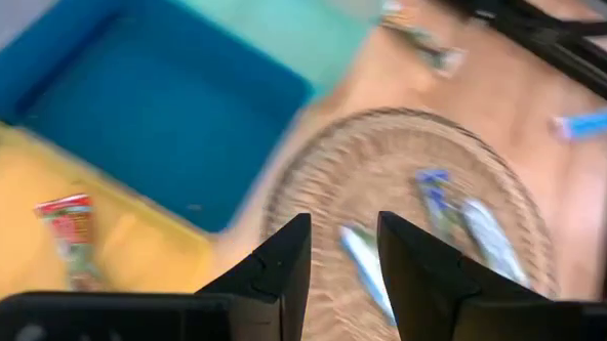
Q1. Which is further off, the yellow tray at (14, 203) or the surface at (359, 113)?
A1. surface at (359, 113)

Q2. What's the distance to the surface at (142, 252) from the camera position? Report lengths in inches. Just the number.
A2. 12.9

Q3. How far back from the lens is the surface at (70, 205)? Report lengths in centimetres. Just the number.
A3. 31.4

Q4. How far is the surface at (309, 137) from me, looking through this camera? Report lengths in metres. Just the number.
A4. 0.409

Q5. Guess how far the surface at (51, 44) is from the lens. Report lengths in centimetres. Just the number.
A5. 33.0

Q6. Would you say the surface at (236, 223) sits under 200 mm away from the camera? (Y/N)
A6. N.

